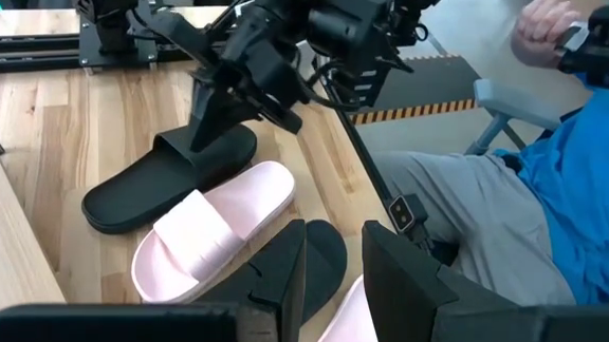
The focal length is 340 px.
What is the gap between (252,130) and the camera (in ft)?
1.83

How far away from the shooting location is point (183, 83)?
640mm

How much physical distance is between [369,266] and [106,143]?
55.4 centimetres

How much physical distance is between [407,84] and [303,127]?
1.77 metres

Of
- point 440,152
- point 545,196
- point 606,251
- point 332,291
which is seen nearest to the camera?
point 332,291

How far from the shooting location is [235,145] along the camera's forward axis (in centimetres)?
52.8

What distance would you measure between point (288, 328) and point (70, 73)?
2.320 feet

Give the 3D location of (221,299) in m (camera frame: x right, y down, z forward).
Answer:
(-0.015, 0.023, 0.060)

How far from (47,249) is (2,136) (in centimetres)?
21.4

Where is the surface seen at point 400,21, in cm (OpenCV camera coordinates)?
(22.1, -34.5, 79.2)

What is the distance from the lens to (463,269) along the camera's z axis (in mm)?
643

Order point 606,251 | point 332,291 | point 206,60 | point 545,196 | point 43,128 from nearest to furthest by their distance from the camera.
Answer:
1. point 206,60
2. point 332,291
3. point 43,128
4. point 606,251
5. point 545,196

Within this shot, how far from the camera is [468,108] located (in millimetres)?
2227

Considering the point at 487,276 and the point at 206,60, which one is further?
the point at 487,276

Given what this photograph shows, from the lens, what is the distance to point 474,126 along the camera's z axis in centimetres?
213.2

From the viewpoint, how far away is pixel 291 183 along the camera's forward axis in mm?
505

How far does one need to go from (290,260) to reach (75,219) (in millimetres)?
488

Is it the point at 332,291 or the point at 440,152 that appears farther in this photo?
the point at 440,152

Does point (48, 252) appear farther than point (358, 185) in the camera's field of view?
No

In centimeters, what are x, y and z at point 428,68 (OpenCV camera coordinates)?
(85.6, -70.9, 235.5)

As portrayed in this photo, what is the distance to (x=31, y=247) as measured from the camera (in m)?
0.38

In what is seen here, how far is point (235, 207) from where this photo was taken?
475mm

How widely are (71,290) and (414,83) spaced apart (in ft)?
7.17
